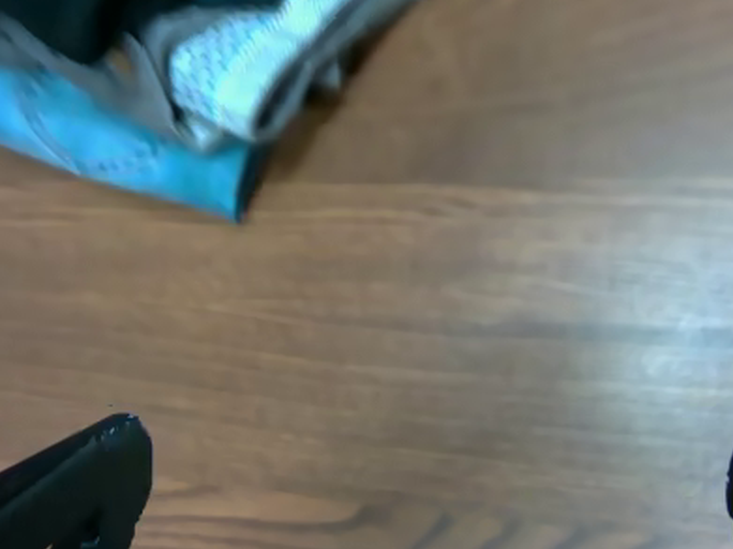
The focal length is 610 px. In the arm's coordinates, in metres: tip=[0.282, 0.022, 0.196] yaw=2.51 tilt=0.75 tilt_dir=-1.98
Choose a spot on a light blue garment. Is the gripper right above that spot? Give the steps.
Light blue garment: pixel (89, 130)
Spot straight below the gripper: (526, 423)
Error right in the image: about -0.222 m
Error up in the image: about 0.146 m
Image right, in the arm's axes = (cos(yaw), sin(yaw)) = (cos(2.51), sin(2.51)) = (-0.807, 0.590)
Image up, in the arm's axes = (-sin(yaw), cos(yaw)) = (-0.590, -0.807)
Move = error right * image right + error up * image up = -0.222 * (-0.807, 0.590) + 0.146 * (-0.590, -0.807) = (0.093, -0.249) m
Goal = tip + move = (0.282, 0.022) + (0.093, -0.249) = (0.375, -0.227) m
Length of the move = sqrt(0.093^2 + (-0.249)^2) = 0.266 m
Lined up (within 0.02 m)? 0.266 >= 0.02, so no
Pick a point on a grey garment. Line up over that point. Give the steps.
Grey garment: pixel (314, 10)
Spot straight below the gripper: (526, 423)
Error right in the image: about -0.088 m
Error up in the image: about 0.183 m
Image right, in the arm's axes = (cos(yaw), sin(yaw)) = (cos(2.51), sin(2.51)) = (-0.807, 0.590)
Image up, in the arm's axes = (-sin(yaw), cos(yaw)) = (-0.590, -0.807)
Move = error right * image right + error up * image up = -0.088 * (-0.807, 0.590) + 0.183 * (-0.590, -0.807) = (-0.037, -0.200) m
Goal = tip + move = (0.282, 0.022) + (-0.037, -0.200) = (0.245, -0.178) m
Length of the move = sqrt((-0.037)^2 + (-0.200)^2) = 0.203 m
Lined up to begin with (within 0.02 m)? 0.203 >= 0.02, so no
